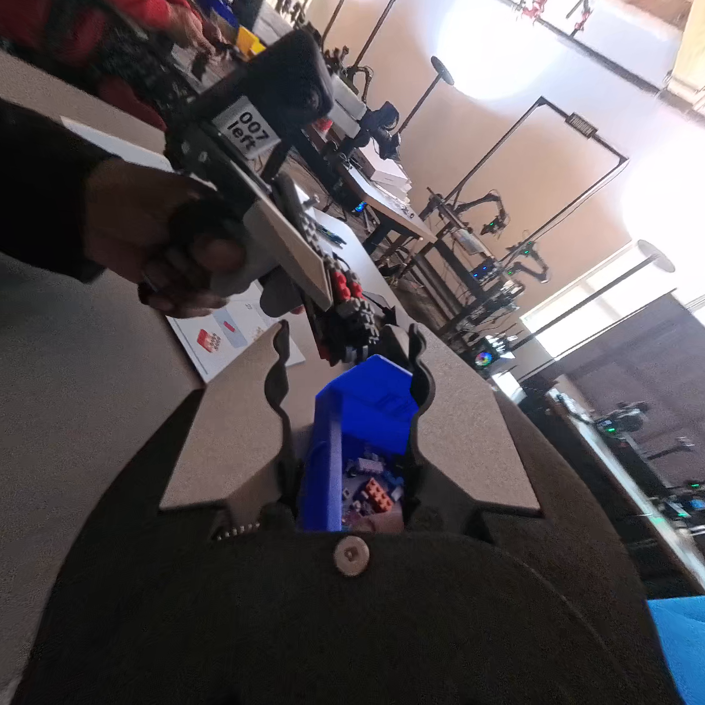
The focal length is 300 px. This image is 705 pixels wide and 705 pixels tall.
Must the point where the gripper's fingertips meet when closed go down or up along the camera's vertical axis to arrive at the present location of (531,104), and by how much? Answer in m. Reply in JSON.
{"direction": "up", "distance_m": 2.733}

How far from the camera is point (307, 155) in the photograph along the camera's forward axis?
55.08 inches

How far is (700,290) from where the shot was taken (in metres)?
2.673

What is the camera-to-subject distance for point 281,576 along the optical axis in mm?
48

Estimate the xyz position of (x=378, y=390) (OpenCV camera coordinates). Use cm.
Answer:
(2.5, 3.7, 28.7)

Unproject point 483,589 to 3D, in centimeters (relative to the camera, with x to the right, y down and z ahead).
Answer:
(2.1, 3.8, 4.7)

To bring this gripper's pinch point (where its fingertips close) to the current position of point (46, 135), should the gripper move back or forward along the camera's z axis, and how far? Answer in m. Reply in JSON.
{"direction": "forward", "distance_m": 0.021}

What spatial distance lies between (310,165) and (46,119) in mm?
1401

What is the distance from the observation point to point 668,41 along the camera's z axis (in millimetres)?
2663

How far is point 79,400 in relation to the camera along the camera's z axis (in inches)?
7.46

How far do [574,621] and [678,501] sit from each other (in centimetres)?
271.6

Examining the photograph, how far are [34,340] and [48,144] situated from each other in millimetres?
120

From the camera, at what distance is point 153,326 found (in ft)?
0.831

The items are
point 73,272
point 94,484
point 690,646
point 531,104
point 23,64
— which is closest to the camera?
point 94,484

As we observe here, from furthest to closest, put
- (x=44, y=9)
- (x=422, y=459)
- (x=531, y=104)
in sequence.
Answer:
(x=531, y=104) → (x=44, y=9) → (x=422, y=459)

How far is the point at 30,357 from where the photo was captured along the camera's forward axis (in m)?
0.187

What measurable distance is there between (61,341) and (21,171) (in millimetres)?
102

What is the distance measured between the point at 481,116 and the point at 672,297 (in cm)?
285.1

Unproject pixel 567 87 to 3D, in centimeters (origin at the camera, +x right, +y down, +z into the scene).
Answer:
(224.2, -276.8, 309.0)

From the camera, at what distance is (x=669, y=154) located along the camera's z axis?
271.4cm

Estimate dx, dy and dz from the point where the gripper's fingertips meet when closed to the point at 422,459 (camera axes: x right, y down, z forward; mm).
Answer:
(18, 41, -82)

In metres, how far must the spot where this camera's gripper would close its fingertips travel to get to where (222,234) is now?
0.085

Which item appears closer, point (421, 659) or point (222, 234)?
point (421, 659)

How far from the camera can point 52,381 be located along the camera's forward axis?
18.7cm

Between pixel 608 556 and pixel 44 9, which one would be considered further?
pixel 44 9

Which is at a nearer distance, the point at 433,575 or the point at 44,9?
the point at 433,575

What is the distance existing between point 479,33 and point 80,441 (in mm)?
5327
